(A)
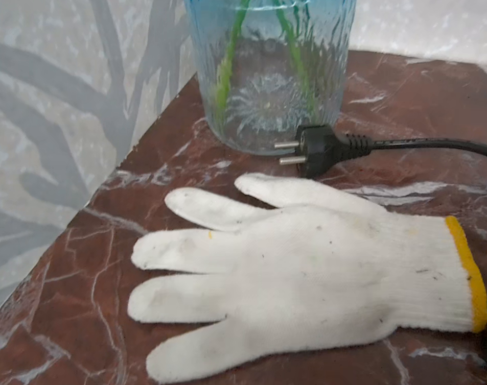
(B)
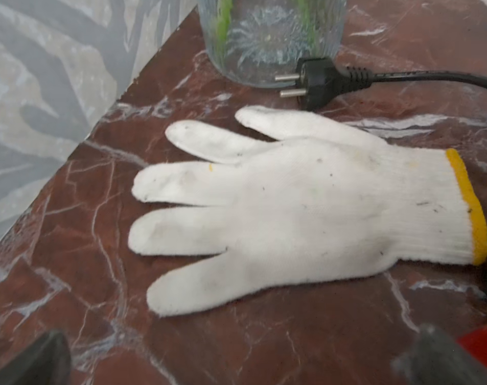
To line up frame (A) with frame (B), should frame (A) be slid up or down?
up
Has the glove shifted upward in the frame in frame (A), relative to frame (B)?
no
